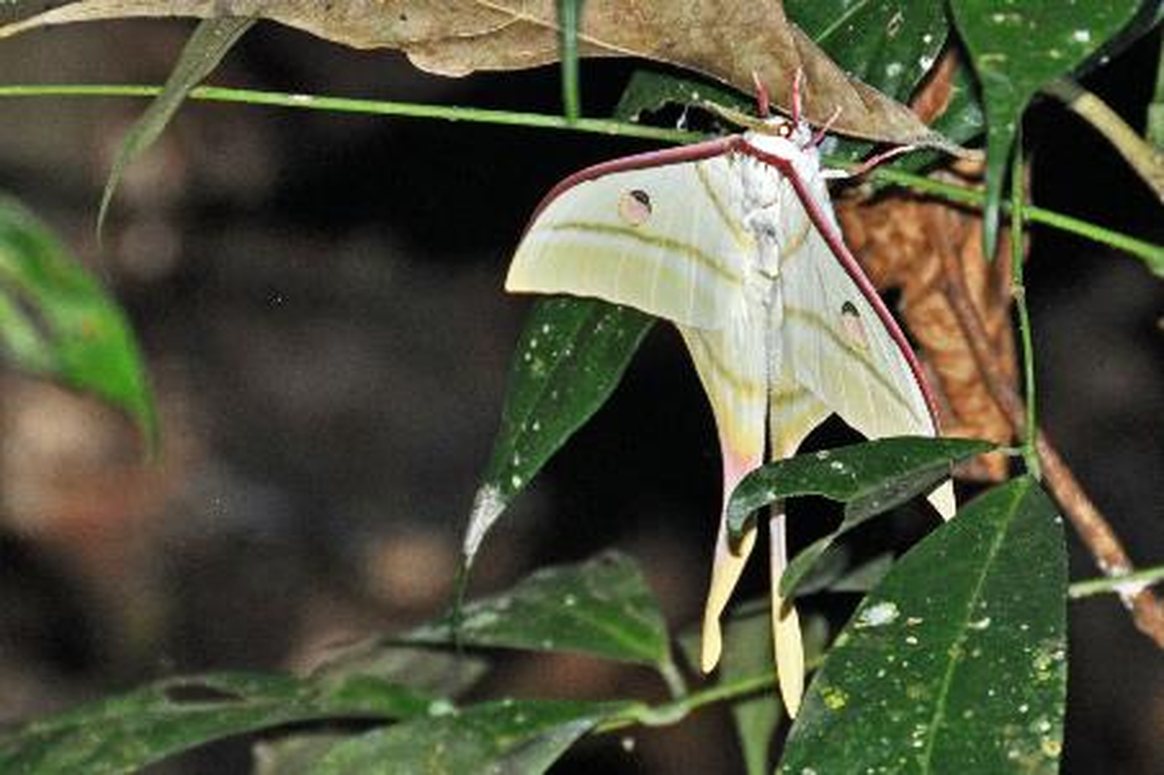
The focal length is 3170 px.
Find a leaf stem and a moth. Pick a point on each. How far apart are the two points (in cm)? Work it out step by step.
Leaf stem: pixel (1023, 307), depth ~ 51.6 cm
Moth: pixel (742, 310), depth ~ 55.7 cm
Gap in the image plane ~ 4.4 cm
Depth gap = 55.7 - 51.6 = 4.1 cm
Distance = sqrt(gap in the image plane**2 + depth gap**2) = sqrt(4.4**2 + 4.1**2) = 6.0 cm
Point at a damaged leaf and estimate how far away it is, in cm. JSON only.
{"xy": [928, 310], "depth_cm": 63.8}
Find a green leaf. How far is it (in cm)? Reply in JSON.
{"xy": [552, 392], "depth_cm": 57.1}
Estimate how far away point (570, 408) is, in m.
0.567
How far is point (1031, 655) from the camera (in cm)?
47.9
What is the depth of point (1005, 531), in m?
0.506
